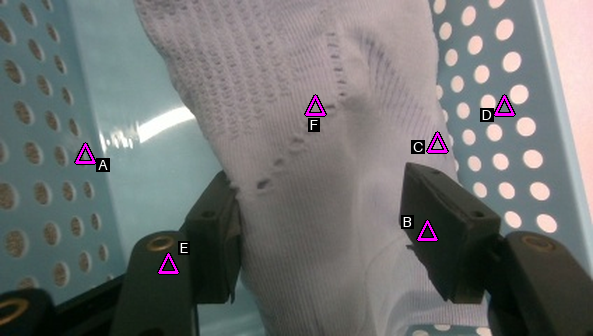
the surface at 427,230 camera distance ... 3 inches
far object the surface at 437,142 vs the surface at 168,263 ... the surface at 437,142
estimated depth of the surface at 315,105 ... 3 inches
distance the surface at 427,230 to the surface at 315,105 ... 2 inches
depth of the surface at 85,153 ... 6 inches
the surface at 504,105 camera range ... 6 inches
